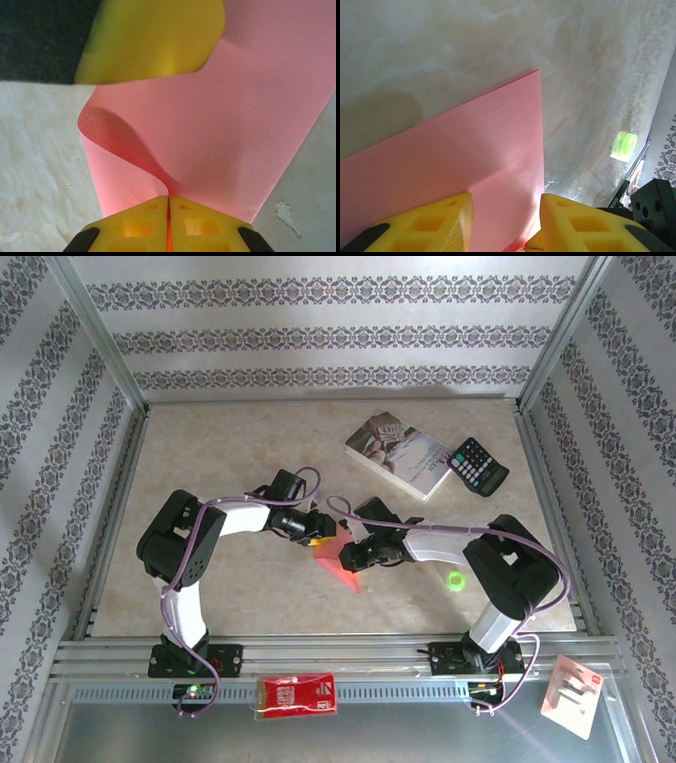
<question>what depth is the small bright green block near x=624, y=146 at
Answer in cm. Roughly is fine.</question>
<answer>32 centimeters.</answer>
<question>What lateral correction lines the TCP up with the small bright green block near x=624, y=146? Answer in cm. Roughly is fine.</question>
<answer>Right 19 centimeters.</answer>
